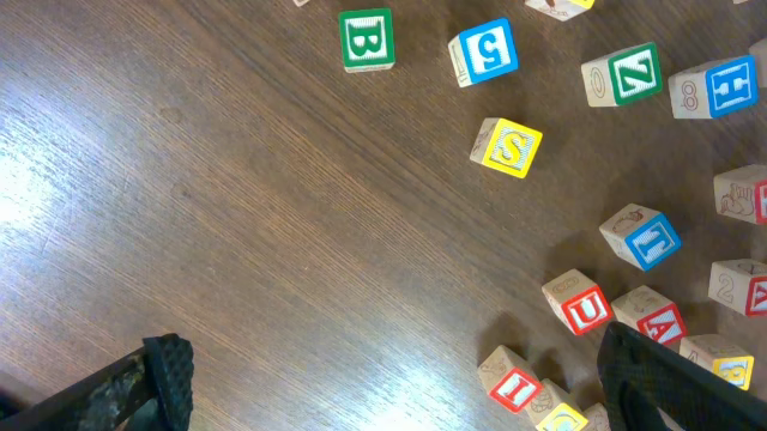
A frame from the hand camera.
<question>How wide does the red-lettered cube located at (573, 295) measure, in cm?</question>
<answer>3.4 centimetres or so.</answer>
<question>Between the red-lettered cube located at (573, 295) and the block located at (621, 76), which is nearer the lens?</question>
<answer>The block is closer to the camera.</answer>
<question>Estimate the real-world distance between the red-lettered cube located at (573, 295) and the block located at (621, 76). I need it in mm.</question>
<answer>145 millimetres</answer>
